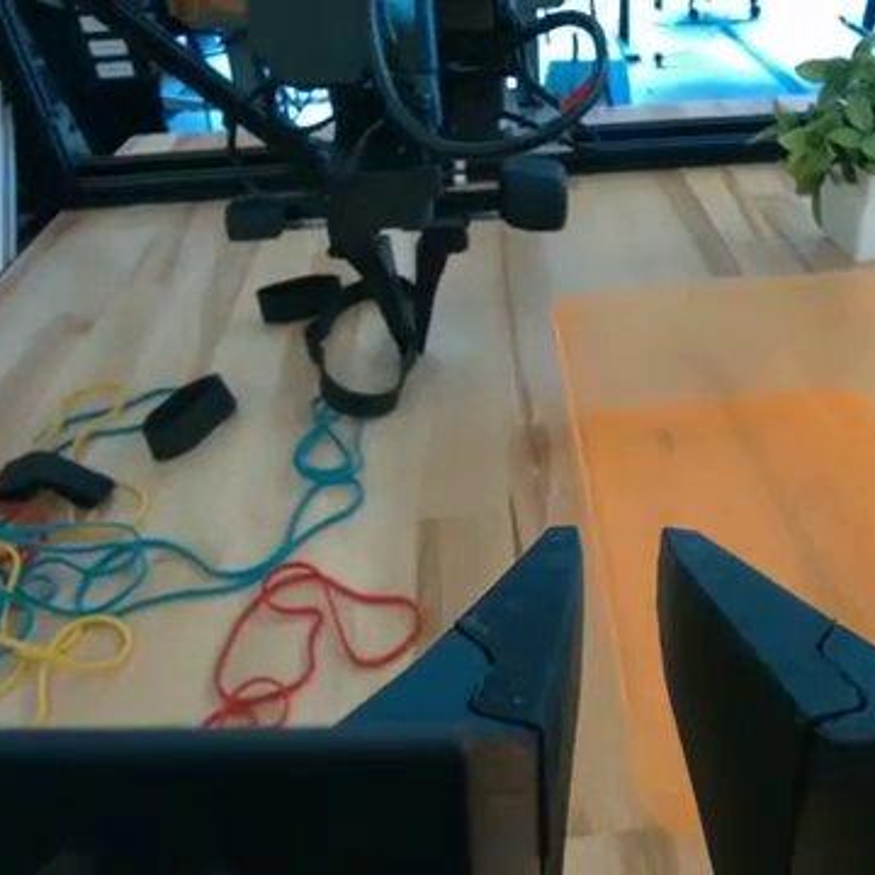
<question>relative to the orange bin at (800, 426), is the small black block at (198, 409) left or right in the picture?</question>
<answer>left</answer>
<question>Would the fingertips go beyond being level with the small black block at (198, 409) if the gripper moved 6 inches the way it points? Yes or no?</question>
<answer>no</answer>
